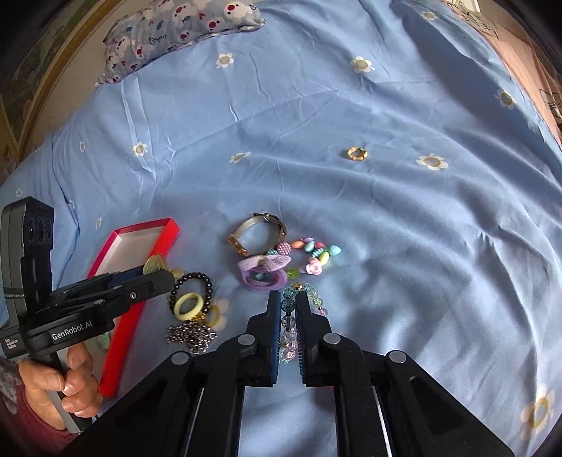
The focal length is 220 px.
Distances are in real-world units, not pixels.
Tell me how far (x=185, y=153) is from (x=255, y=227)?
0.364 meters

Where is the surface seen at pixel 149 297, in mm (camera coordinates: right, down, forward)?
(-105, 43, 139)

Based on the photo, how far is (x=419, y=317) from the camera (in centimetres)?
12.4

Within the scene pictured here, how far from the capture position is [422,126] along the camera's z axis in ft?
0.958

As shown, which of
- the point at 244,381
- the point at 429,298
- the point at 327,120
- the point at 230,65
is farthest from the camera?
the point at 230,65

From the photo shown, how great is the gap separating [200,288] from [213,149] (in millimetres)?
348

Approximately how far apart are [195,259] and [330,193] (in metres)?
0.185

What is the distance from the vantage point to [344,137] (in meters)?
0.323

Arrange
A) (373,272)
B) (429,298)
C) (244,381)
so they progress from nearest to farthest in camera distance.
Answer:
1. (244,381)
2. (429,298)
3. (373,272)

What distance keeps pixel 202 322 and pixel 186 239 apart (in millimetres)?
145

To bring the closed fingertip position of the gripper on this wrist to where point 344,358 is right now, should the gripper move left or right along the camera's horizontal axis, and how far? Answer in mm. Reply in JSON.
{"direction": "right", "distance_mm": 19}

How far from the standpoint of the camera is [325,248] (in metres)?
0.195

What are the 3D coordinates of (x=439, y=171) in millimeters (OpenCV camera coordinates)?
(191, -86, 208)

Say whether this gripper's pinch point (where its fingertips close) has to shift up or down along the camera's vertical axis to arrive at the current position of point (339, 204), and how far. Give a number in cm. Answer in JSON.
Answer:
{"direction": "up", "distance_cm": 7.5}

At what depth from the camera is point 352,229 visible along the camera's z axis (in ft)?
0.648

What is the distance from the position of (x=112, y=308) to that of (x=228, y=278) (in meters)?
0.129

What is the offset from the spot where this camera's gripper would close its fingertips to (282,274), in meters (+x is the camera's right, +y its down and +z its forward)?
(-0.004, -0.008, 0.057)

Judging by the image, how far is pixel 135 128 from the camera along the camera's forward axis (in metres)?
0.439

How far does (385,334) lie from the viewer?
12.9 centimetres

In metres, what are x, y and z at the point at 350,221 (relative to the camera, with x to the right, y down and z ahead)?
(0.063, -0.019, 0.203)

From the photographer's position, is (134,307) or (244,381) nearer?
(244,381)

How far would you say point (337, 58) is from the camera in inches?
13.00

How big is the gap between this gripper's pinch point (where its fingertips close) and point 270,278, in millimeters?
67

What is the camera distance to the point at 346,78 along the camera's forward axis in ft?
1.127

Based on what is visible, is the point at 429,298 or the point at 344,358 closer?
the point at 344,358

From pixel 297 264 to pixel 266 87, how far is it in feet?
1.366

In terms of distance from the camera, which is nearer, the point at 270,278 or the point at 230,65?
the point at 270,278
